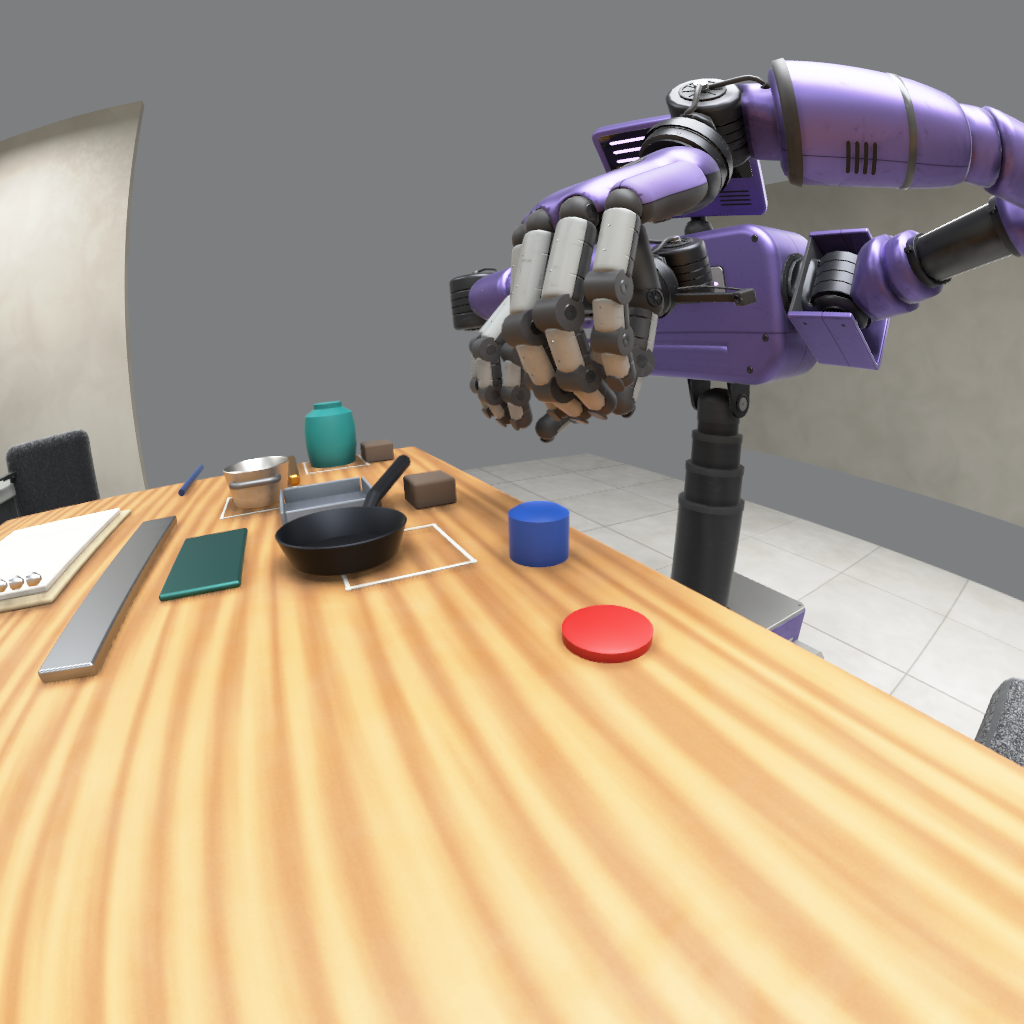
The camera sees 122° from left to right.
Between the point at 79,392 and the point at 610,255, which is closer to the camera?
the point at 610,255

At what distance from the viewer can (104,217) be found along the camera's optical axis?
1754 mm

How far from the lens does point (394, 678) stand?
0.957 ft

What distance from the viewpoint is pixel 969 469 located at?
270.1cm

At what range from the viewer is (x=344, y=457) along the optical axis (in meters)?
0.929

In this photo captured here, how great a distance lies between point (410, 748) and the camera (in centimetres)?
23.2

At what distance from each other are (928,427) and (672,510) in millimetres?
2671

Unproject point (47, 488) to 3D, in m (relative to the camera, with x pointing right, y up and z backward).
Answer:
(-1.765, 0.089, -1.214)

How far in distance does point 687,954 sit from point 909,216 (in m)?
5.006

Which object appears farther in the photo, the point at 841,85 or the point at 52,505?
the point at 52,505

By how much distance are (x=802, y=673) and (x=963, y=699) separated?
157.5 cm

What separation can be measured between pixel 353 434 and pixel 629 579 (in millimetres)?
713

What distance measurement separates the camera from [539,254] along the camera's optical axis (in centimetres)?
31.6

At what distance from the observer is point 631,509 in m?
3.003

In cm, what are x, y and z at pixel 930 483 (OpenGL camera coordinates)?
(365.8, 24.9, -307.0)

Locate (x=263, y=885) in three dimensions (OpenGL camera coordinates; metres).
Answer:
(-0.105, -0.158, -0.140)

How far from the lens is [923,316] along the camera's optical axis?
2.796m

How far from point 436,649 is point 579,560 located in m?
0.189

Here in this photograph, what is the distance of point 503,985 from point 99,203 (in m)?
3.600

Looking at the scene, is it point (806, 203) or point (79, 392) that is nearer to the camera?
point (79, 392)

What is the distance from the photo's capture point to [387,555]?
1.489 feet

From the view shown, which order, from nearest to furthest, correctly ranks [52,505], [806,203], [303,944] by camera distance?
[303,944]
[52,505]
[806,203]

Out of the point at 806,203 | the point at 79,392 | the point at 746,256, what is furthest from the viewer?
the point at 806,203
